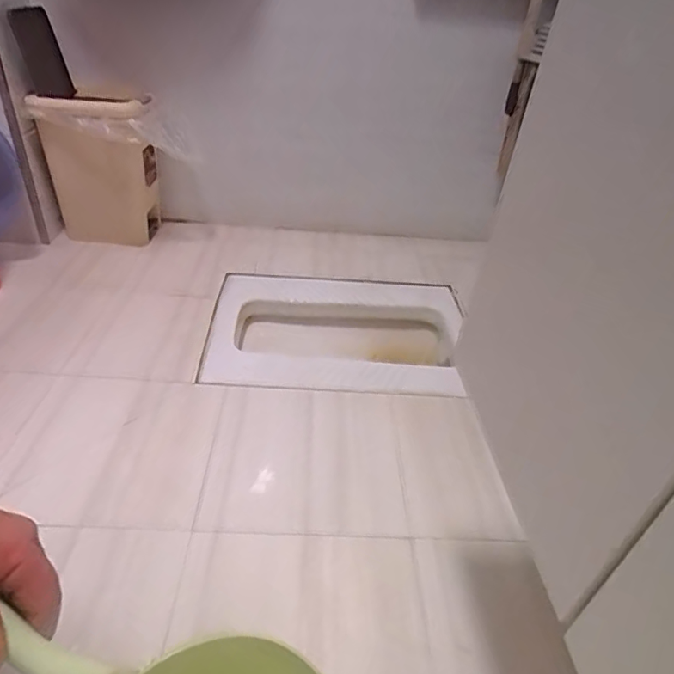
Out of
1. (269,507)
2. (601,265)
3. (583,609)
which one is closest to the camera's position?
(583,609)

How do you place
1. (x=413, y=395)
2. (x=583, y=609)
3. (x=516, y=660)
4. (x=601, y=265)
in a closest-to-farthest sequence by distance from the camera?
(x=583, y=609), (x=516, y=660), (x=413, y=395), (x=601, y=265)

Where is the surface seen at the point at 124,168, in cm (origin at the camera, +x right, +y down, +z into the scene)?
(-53.1, -41.9, 122.7)

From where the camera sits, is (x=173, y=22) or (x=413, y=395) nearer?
(x=413, y=395)

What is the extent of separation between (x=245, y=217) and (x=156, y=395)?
28.57 inches

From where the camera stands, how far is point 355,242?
1420 mm

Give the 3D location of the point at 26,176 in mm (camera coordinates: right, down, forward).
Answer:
(-750, -387, 1187)

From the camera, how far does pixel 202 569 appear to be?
2.090 ft

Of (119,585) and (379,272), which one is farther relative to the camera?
(379,272)

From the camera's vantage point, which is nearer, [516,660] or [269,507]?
[516,660]

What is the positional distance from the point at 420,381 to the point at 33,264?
99.0 centimetres

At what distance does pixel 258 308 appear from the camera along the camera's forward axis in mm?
1178

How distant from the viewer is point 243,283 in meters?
1.23

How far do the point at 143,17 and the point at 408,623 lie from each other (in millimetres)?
1499

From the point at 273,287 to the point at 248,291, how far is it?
0.06m

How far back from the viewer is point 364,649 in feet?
1.91

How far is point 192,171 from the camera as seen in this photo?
4.458 ft

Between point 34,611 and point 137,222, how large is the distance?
1194mm

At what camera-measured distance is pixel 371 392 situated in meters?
0.96

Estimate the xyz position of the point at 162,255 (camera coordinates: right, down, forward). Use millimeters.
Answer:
(-447, -208, 1257)

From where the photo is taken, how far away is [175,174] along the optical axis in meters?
1.36

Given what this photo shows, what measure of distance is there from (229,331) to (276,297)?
15.2cm

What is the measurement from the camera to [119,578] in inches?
24.13
